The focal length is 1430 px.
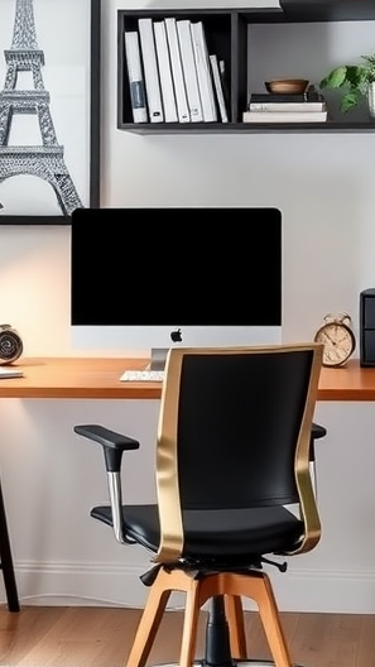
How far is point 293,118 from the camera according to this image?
3.82 m

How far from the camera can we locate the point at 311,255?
4.08 meters

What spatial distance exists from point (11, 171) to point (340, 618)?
1.59 metres

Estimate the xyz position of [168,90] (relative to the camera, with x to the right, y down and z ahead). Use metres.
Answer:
(-0.05, -0.66, 3.88)

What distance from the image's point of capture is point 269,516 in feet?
9.99

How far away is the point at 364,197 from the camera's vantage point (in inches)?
159

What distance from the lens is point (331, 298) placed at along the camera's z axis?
13.4ft

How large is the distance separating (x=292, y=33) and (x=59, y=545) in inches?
64.4

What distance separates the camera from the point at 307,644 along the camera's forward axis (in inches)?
150

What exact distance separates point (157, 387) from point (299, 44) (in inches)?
48.0

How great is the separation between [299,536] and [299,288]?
1.24 metres

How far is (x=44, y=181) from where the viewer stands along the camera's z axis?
13.6 ft

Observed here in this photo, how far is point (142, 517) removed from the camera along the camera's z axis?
122 inches

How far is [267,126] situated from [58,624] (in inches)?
58.7

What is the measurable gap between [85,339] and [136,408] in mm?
499

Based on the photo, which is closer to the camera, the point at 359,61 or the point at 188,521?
the point at 188,521

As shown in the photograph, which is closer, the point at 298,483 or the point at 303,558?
the point at 298,483

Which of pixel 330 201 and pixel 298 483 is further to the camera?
pixel 330 201

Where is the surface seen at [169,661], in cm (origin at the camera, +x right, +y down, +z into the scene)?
(-4, 83, 364)

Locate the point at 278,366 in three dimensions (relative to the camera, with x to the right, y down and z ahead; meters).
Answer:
(0.18, 0.07, 2.90)

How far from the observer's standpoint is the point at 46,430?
425 cm
